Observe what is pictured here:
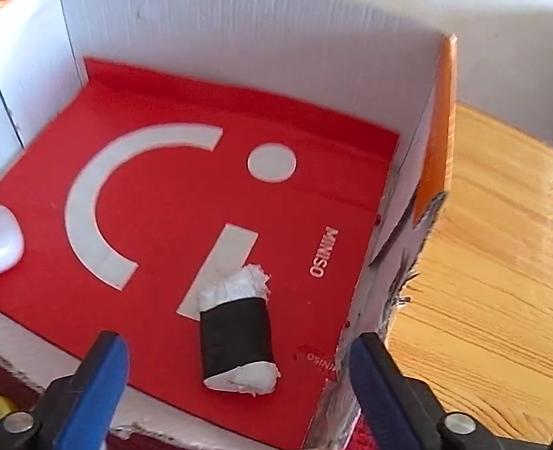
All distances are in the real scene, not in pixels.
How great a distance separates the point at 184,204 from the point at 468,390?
0.203m

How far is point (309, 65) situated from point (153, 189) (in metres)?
0.127

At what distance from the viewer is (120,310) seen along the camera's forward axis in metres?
0.212

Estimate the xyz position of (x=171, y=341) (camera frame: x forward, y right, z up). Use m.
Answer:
(0.206, -0.054, -0.060)

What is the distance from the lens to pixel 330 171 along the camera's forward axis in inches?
10.75

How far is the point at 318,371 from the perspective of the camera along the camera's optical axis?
20.2 centimetres

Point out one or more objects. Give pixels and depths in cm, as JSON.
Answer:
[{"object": "white cardboard box", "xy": [239, 19], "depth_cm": 23.9}, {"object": "black-wrapped white plush roll", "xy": [237, 334], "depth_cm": 18.6}]

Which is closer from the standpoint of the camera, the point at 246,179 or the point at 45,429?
the point at 45,429

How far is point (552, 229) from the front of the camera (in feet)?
0.916

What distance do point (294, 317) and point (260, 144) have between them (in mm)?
125

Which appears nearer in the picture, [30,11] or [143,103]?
[30,11]

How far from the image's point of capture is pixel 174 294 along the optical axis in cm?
22.1

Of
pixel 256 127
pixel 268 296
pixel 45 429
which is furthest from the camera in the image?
pixel 256 127

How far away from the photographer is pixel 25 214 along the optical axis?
0.243m

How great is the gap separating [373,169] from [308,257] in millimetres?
82

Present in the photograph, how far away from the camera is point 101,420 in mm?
81

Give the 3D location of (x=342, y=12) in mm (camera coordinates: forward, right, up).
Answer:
(212, 40, 120)

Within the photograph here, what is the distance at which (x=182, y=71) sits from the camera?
287 mm
